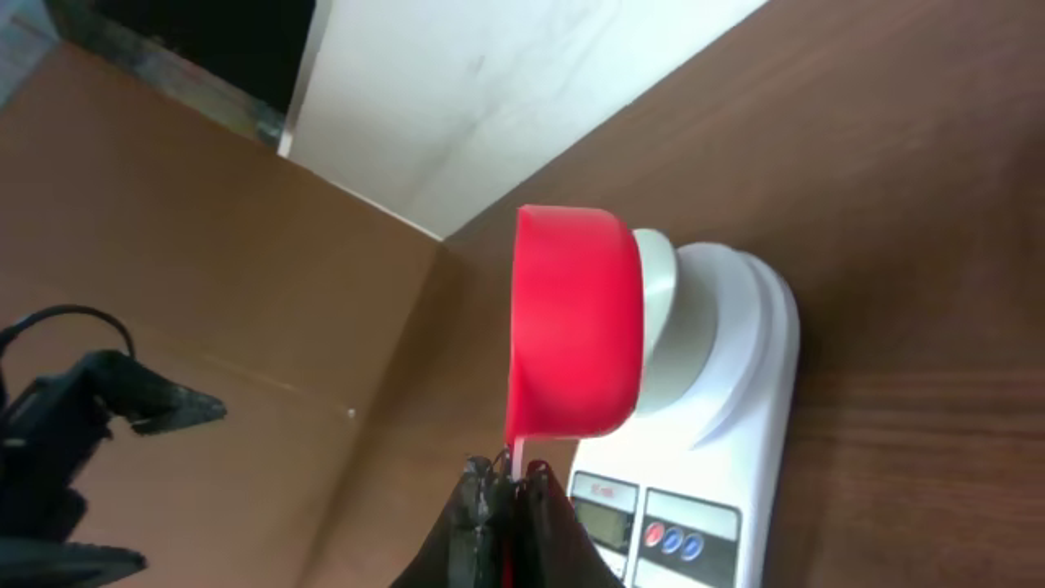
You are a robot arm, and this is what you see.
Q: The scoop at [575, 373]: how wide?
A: Looks like 27 mm.
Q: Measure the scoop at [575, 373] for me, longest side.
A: 50 mm end to end.
